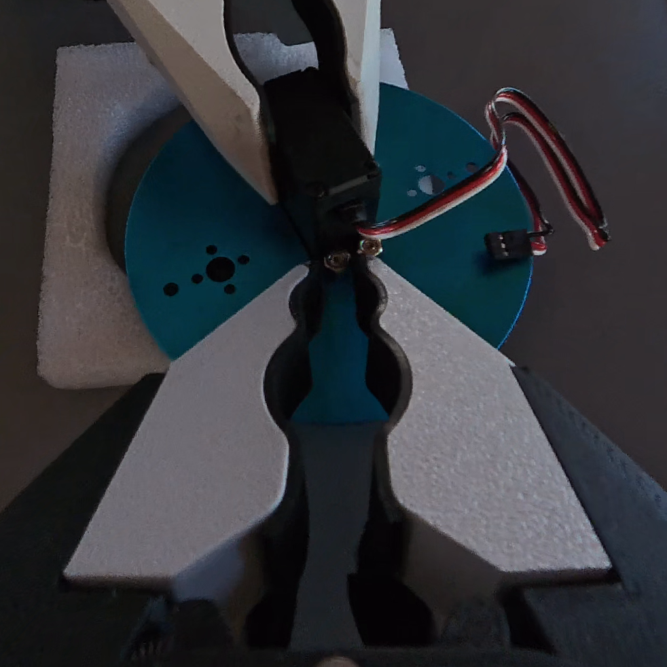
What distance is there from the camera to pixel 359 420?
14.3cm

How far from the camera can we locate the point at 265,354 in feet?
0.328

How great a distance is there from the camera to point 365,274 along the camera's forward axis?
0.407 feet

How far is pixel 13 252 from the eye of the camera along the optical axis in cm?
17.2

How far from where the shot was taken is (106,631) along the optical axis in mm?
61

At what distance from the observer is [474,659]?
0.175ft

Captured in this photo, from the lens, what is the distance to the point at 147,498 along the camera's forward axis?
0.075 meters

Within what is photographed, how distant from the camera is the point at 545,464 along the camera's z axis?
7.8 cm

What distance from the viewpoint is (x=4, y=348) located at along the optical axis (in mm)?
161
